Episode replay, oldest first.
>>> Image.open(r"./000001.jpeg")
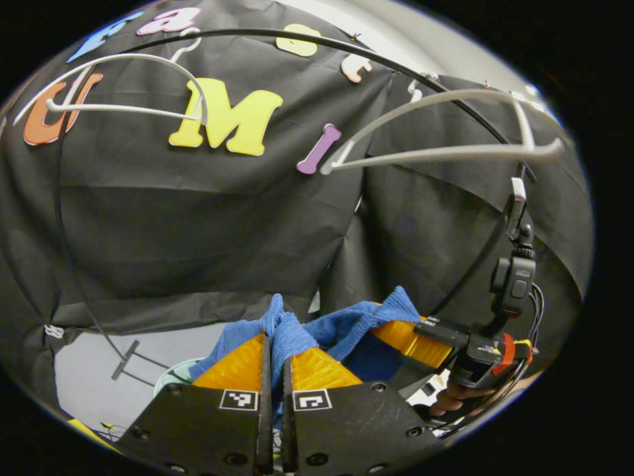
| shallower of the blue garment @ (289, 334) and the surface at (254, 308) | blue garment @ (289, 334) |
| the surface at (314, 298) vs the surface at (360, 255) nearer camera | surface at (360, 255) |
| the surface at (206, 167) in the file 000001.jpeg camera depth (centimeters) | 55.9 |
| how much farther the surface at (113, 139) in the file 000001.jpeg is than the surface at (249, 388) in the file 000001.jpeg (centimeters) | 25.4 |
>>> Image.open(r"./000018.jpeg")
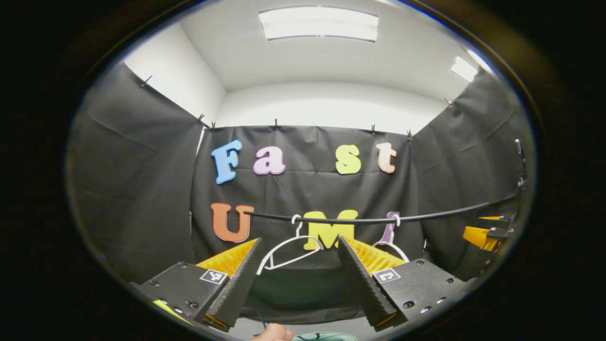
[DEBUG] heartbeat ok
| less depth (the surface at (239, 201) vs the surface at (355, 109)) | surface at (239, 201) |
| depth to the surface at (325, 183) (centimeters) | 64.6 |
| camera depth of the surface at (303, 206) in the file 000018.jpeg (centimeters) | 62.8 |
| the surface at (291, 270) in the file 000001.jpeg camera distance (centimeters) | 101.5 |
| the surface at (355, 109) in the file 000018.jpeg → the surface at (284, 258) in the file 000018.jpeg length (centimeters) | 103.9 |
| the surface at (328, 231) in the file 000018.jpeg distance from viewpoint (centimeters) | 58.3 |
